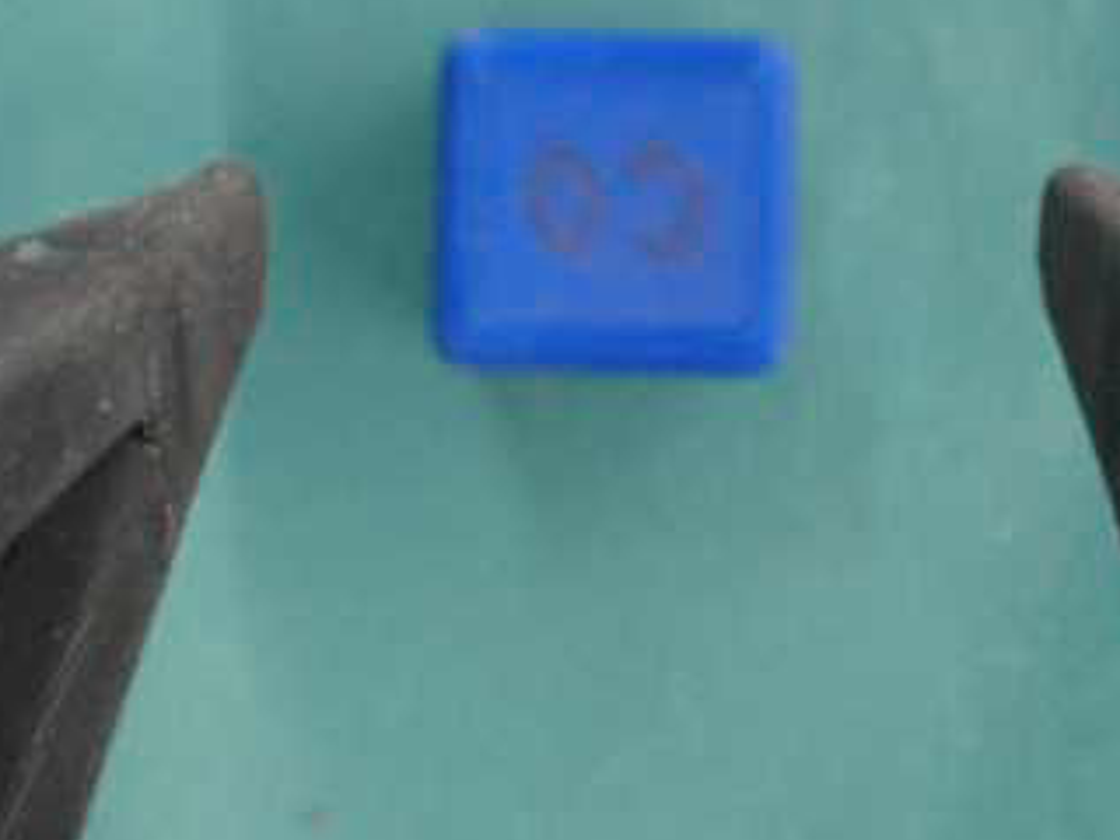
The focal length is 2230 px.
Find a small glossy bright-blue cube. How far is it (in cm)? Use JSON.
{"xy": [607, 197], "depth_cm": 24.5}
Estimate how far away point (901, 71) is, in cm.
28.9
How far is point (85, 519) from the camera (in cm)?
13.1
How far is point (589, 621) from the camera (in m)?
0.29
